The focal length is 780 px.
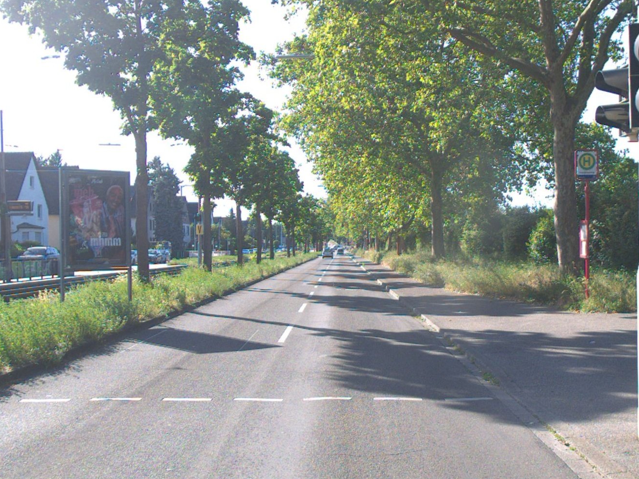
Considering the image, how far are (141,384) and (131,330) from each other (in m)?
5.65

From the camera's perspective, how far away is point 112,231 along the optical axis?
16.4m

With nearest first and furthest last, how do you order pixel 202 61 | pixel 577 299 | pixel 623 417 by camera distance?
pixel 623 417, pixel 577 299, pixel 202 61

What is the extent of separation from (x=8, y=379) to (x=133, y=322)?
19.2ft

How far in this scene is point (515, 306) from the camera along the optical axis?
695 inches

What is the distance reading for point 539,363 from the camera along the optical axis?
9.49 meters

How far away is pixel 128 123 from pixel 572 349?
13.7 meters

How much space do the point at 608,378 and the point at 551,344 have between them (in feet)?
8.87

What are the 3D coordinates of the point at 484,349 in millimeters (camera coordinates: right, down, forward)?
(2356, 1495, 11058)

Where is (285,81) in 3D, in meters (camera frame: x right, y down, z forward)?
(-1.69, -7.43, 38.72)

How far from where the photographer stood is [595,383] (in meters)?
8.29

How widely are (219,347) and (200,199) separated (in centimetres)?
1856

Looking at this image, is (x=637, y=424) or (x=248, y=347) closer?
(x=637, y=424)

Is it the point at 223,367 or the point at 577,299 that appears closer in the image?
the point at 223,367

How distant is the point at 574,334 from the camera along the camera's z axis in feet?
39.9

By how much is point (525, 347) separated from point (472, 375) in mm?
1997

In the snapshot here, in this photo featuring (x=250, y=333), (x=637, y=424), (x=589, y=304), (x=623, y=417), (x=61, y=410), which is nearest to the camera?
(x=637, y=424)

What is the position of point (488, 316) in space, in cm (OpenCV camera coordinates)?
(345, 150, 1578)

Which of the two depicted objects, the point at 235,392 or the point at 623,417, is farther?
the point at 235,392

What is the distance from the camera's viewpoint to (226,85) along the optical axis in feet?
96.7

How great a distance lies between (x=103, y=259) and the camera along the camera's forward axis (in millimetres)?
16273

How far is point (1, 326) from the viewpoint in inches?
413

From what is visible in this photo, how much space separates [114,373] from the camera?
969 centimetres
